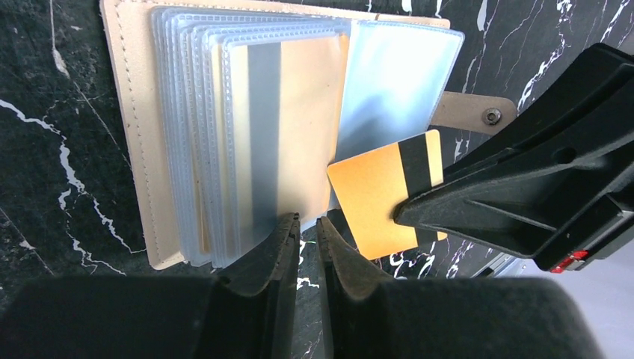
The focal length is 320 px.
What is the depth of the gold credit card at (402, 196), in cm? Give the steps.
Physical size ≈ 5.2 cm
Opposite edges: (345, 216), (440, 183)
Size in pixels = sqrt((440 - 345)^2 + (216 - 183)^2) = 101 px
Depth = focal length * physical size / size in pixels = 320 * 5.2 / 101 = 16.5 cm
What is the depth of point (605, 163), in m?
0.143
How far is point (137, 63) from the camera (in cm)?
9.9
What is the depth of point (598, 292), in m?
0.573
